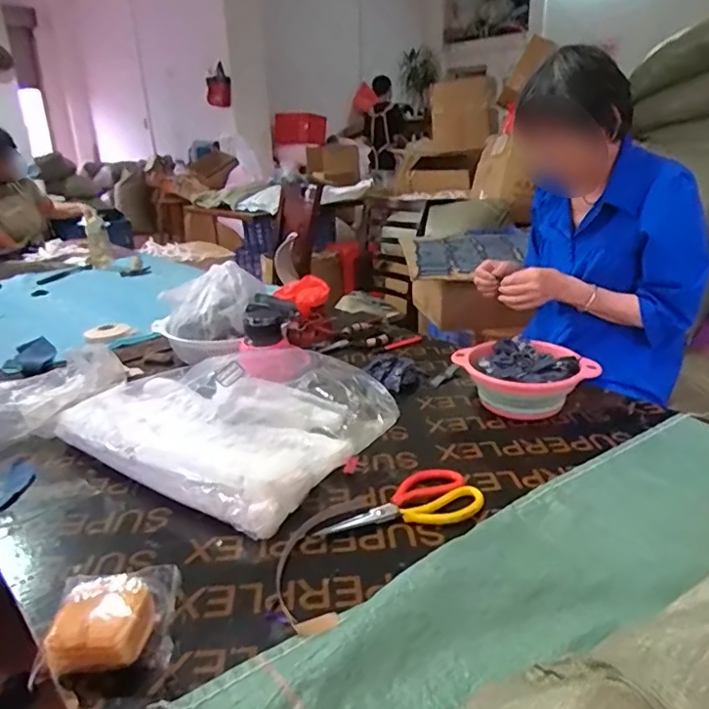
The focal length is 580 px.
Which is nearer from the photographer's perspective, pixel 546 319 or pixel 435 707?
pixel 435 707

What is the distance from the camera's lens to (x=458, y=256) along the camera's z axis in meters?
1.707

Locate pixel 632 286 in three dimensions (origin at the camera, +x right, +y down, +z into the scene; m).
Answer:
(0.529, -0.129, 1.100)

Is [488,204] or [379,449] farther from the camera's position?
[488,204]

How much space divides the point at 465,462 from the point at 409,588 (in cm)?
30.0

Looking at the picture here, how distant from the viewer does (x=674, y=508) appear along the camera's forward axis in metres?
0.693

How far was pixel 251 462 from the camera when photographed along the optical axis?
71.5cm

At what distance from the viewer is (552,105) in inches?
40.74

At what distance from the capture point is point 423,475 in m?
0.766

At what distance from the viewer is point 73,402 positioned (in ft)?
2.920

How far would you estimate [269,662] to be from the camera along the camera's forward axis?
511 mm

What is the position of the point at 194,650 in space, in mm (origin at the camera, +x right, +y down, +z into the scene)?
(-146, 271, 528)

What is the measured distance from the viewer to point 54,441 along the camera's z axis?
2.925 ft

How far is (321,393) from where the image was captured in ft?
2.917

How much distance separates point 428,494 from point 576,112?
747mm

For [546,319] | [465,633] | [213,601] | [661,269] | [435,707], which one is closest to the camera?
[435,707]

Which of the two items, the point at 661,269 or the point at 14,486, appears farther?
the point at 661,269

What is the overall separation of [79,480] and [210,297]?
1.380 ft

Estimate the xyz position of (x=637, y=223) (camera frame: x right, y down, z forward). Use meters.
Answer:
(0.511, -0.237, 1.042)

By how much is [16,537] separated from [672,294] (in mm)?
1111

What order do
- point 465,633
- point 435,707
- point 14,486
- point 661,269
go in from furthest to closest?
point 661,269 → point 14,486 → point 465,633 → point 435,707

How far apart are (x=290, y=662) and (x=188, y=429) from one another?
1.236ft

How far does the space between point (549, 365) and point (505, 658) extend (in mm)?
506
